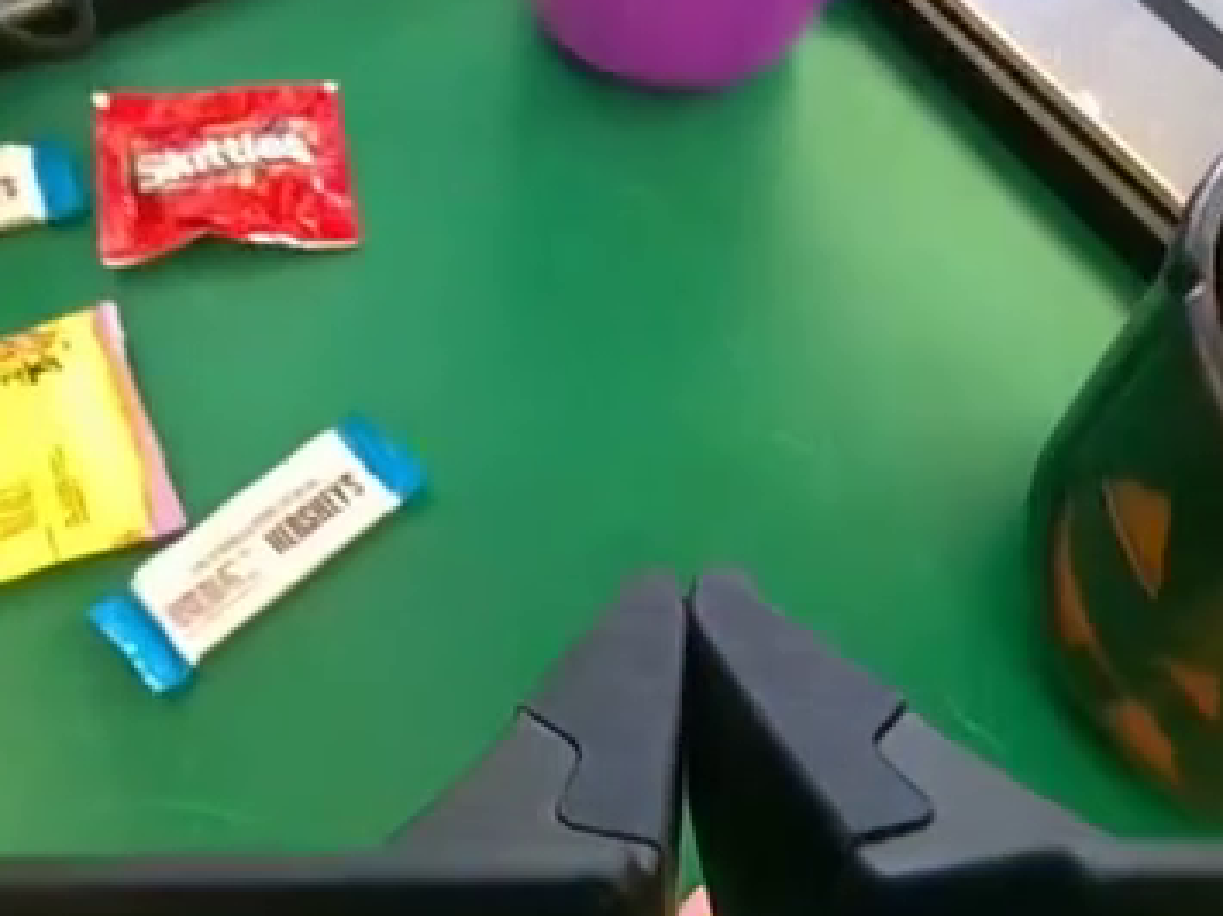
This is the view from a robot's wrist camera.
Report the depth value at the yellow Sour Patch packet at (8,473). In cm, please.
The camera is 31.5 cm from the yellow Sour Patch packet at (8,473).
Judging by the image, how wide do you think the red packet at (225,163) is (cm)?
8.0 cm, roughly.
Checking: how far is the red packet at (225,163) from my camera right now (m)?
Somewhere near 0.375 m.
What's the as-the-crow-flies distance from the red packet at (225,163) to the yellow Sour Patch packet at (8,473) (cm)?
It comes to 12.6 cm.
